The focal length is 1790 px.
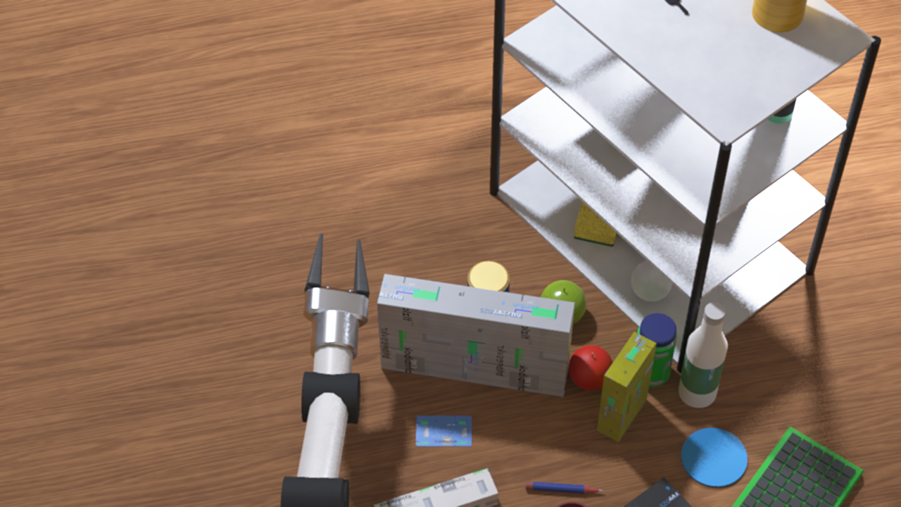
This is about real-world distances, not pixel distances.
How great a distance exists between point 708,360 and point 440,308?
41.0 cm

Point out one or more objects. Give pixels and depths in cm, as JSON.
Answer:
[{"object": "ball", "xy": [650, 282], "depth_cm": 286.2}, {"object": "card", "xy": [443, 431], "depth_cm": 278.1}]

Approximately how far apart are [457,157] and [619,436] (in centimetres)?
61.2

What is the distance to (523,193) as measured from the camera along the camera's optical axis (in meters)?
3.038

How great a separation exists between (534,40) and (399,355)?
532mm

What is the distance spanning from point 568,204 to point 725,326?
0.345 m

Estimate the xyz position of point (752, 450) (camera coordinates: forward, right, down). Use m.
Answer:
(2.762, 0.466, 0.303)

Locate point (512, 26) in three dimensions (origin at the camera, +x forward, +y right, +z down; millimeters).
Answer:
(3266, 113, -413)

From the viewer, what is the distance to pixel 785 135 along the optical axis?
2.631 metres

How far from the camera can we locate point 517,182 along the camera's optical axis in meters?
3.052

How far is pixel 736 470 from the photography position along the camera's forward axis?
2737 mm

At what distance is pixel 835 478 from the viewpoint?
271.7 centimetres

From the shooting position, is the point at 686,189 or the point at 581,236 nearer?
the point at 686,189

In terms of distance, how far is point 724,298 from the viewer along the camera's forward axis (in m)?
2.914

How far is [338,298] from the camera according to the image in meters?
2.650

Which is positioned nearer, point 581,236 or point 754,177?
point 754,177

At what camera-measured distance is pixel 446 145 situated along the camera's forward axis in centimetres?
310.7

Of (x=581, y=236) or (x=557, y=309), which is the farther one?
(x=581, y=236)
